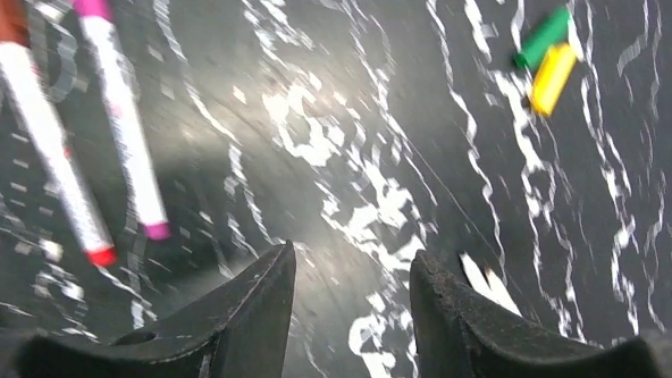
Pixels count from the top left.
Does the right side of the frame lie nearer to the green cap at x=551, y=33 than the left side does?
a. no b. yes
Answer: b
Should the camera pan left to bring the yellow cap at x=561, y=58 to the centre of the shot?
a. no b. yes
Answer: a
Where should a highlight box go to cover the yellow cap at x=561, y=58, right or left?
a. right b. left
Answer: a
